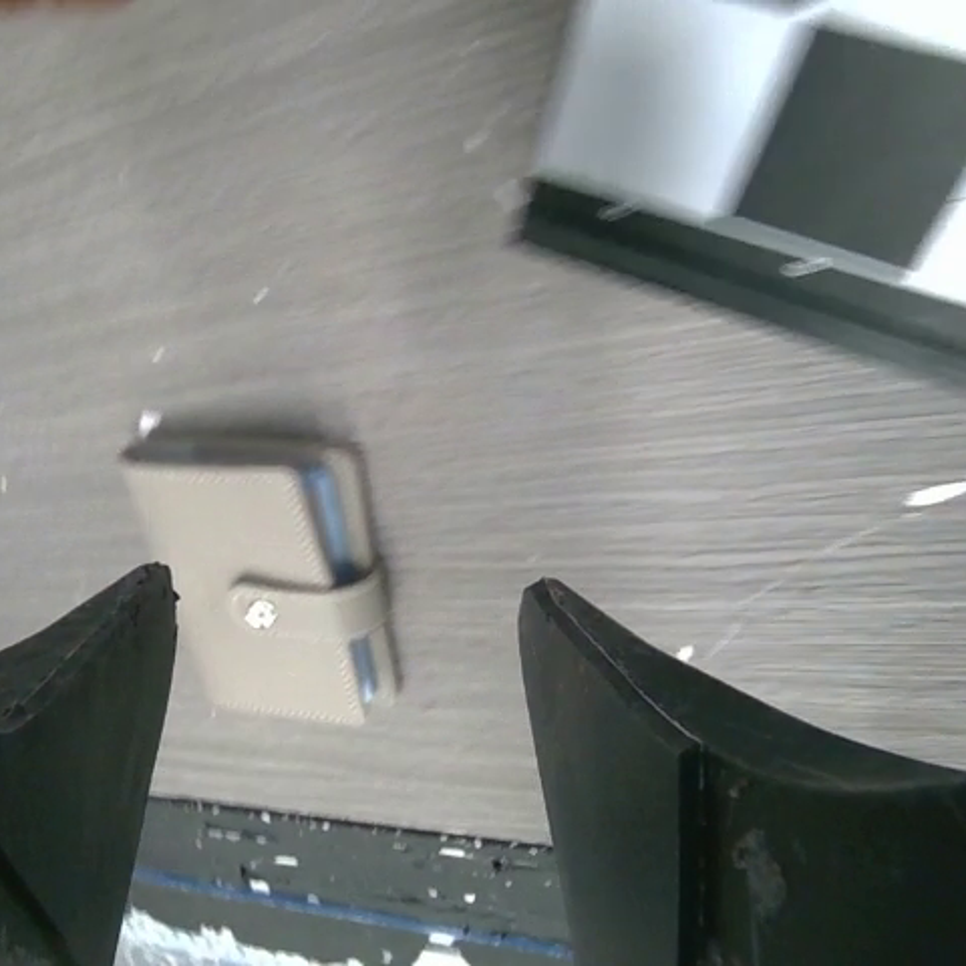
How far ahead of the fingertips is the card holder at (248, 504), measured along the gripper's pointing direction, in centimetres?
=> 9.3 cm.
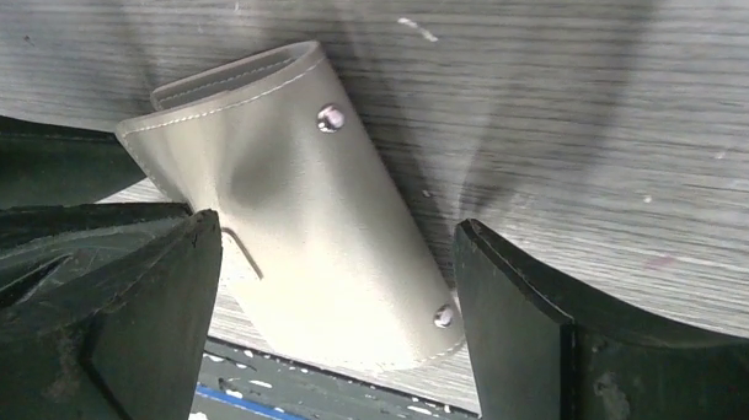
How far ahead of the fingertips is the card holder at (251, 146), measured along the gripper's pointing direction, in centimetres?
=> 0.7 cm.
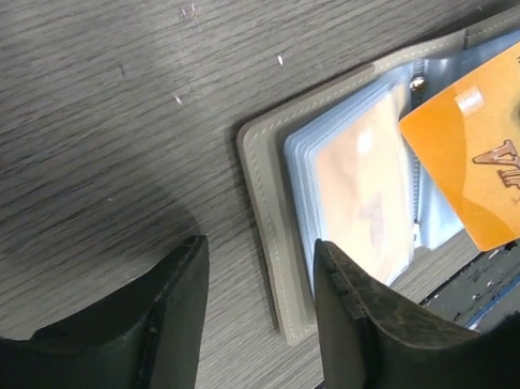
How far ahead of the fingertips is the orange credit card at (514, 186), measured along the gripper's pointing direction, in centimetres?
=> 3.8 cm.
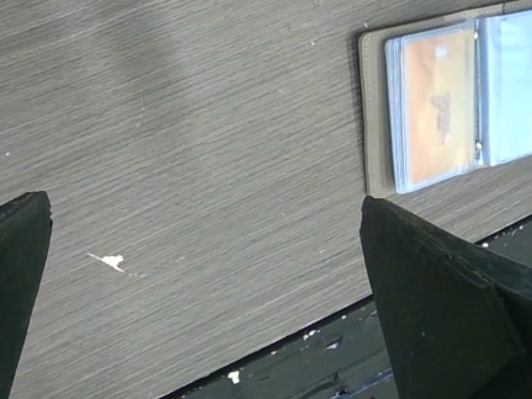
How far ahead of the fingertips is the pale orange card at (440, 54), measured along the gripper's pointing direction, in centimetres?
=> 15.1 cm.
